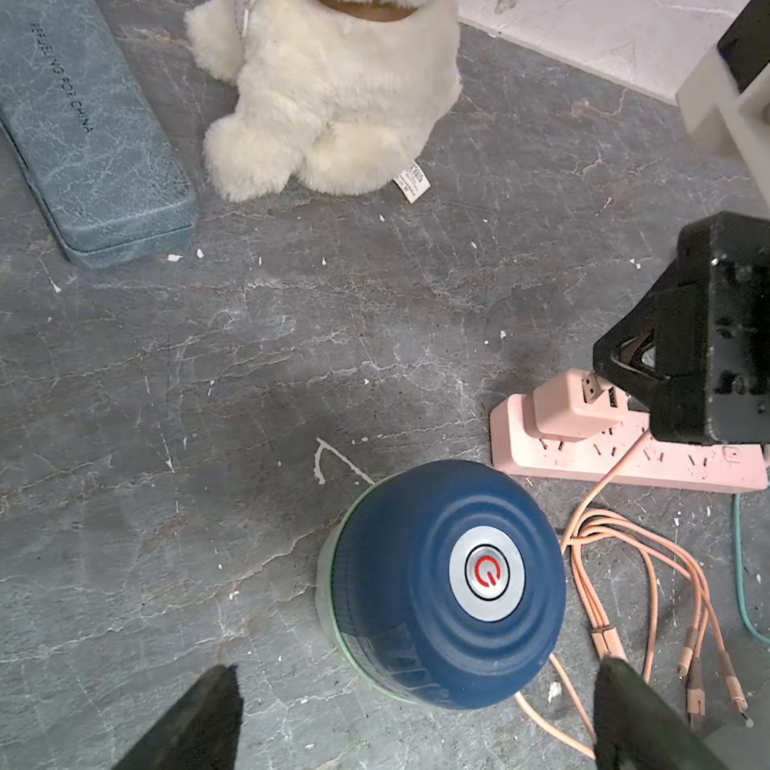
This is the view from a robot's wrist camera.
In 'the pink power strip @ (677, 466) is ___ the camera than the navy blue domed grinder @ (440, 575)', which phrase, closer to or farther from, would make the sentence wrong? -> Closer to
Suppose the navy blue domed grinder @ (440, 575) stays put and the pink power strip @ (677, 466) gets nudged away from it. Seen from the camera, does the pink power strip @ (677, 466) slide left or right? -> Right
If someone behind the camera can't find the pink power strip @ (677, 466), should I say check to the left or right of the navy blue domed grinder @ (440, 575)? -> Right
